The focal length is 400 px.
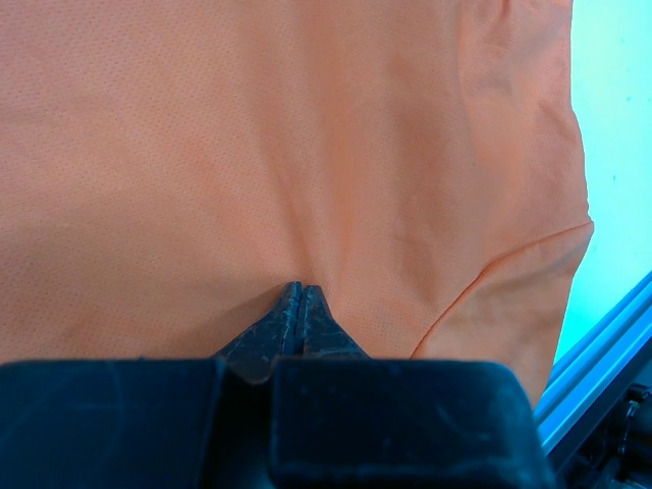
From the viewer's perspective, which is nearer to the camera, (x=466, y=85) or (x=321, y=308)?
(x=321, y=308)

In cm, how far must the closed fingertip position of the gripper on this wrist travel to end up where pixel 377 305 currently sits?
3.2

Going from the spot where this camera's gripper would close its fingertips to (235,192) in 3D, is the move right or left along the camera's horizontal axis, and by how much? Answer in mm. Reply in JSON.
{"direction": "left", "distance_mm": 22}

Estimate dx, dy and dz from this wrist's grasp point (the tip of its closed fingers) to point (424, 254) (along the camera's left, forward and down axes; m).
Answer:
(-0.051, 0.022, -0.014)

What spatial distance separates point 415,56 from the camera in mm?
165

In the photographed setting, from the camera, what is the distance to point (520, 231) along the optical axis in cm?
20.6

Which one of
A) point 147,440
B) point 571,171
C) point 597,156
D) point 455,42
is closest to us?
point 147,440

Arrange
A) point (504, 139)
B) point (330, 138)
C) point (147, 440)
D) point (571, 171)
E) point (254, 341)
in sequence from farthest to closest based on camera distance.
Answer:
1. point (571, 171)
2. point (504, 139)
3. point (330, 138)
4. point (254, 341)
5. point (147, 440)

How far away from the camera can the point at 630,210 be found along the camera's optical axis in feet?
0.92

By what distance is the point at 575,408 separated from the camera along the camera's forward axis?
24.9cm

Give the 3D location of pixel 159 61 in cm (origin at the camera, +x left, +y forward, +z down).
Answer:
(4.8, 11.9, -5.6)

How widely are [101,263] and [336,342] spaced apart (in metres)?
0.07

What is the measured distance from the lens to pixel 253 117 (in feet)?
0.44

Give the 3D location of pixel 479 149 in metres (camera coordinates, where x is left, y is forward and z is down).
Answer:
(-0.076, 0.188, -0.047)

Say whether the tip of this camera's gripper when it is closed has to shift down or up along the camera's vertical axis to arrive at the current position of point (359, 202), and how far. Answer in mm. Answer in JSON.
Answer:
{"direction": "up", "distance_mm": 35}

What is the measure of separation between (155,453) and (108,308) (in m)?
0.10

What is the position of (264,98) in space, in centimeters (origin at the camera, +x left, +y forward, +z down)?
(1.8, 13.6, -5.1)

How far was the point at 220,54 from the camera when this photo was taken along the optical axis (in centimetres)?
12.7

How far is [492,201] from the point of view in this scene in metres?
0.20

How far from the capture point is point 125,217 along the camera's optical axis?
4.59 inches

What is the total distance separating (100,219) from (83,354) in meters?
0.04

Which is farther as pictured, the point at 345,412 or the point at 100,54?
the point at 100,54

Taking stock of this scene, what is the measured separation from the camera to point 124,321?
0.389 ft

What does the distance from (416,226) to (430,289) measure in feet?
0.09

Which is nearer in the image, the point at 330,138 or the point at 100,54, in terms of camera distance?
the point at 100,54

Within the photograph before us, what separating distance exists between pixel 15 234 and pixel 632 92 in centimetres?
35.3

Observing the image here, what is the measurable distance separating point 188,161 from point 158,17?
42mm
